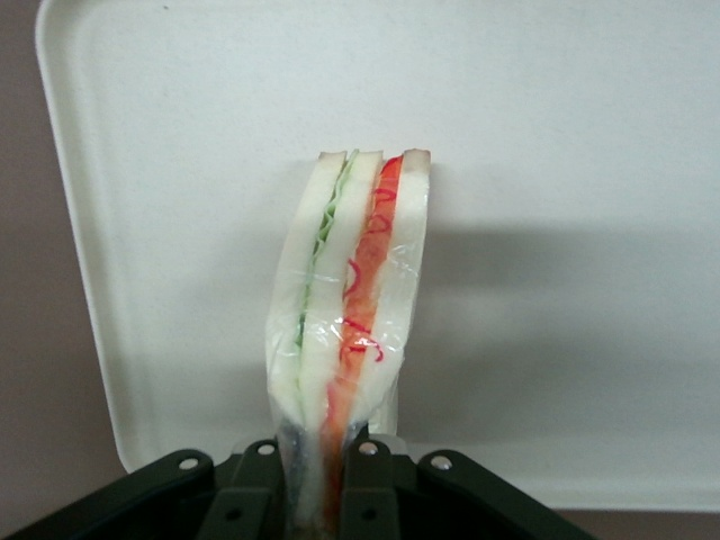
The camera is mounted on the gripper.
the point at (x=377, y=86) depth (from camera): 19.2 cm.
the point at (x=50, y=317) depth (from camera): 23.2 cm.
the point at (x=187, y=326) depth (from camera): 22.8 cm.
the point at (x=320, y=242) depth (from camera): 14.8 cm.
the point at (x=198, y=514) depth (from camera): 10.5 cm.
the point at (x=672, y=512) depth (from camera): 24.8 cm.
